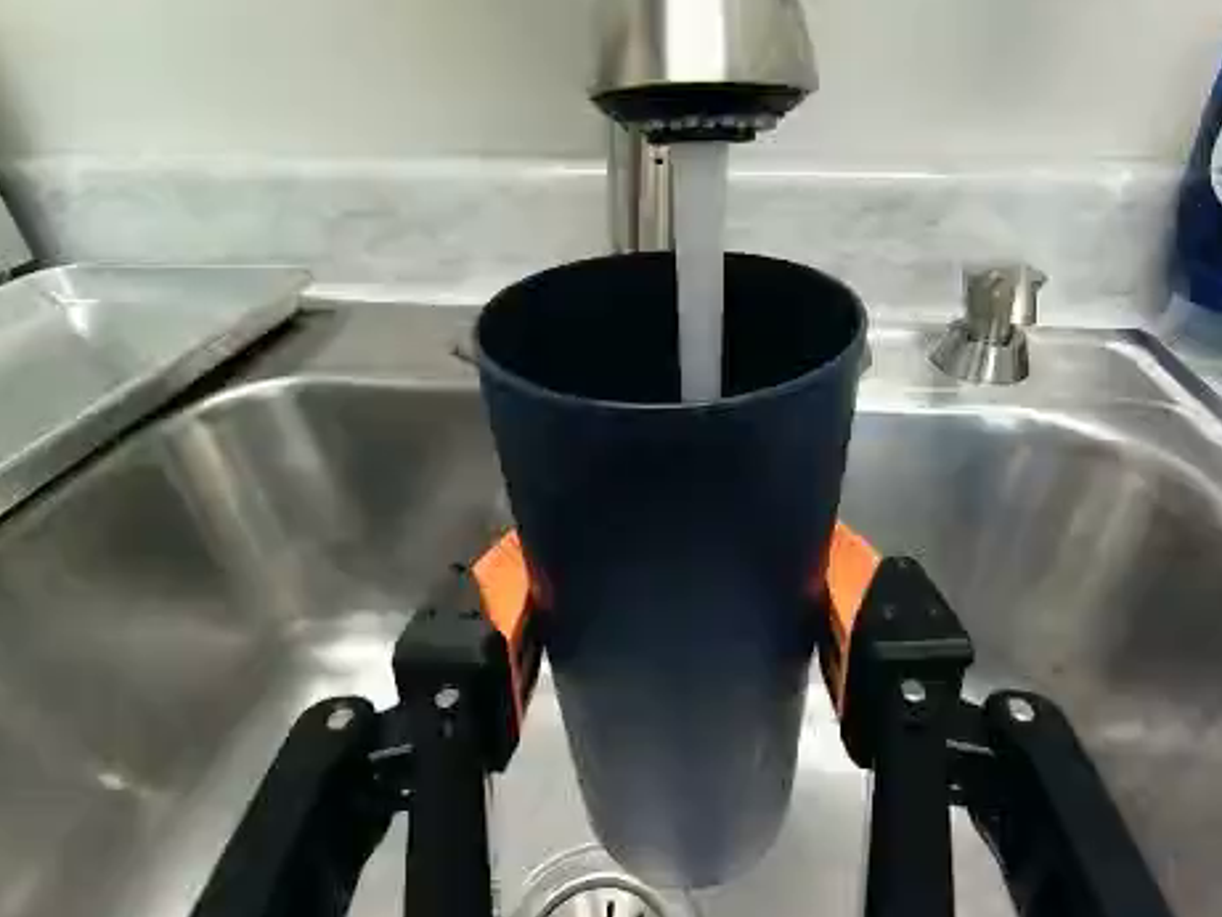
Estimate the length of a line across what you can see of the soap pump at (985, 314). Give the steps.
Real size ≈ 6.5 cm
Edge pixels: (976, 381), (993, 266)
Apparent size = √((993 - 976)² + (381 - 266)²) = 116 px
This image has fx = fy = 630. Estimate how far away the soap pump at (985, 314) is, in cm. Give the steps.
Depth = focal length · real size / apparent size = 630 · 6.5 / 116 = 35.3 cm
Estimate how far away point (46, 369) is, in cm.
39.6
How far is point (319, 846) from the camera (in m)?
0.10
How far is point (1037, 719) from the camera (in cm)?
11.8
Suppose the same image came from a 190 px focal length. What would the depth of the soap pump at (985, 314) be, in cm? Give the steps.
Depth = focal length · real size / apparent size = 190 · 6.5 / 116 = 10.6 cm
